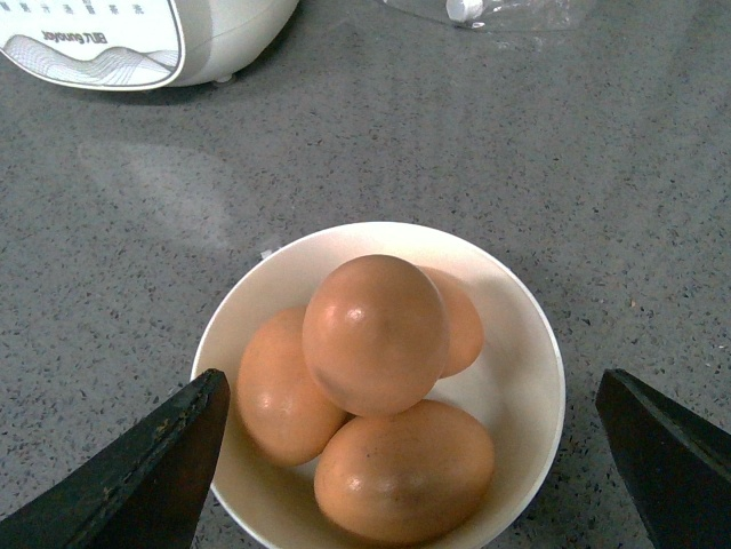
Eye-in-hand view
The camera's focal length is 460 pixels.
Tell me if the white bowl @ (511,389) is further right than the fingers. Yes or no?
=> yes
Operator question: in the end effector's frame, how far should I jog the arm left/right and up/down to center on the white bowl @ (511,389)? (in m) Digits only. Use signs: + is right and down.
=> (0.042, 0.042)
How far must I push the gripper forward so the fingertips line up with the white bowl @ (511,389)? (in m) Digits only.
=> 0.042
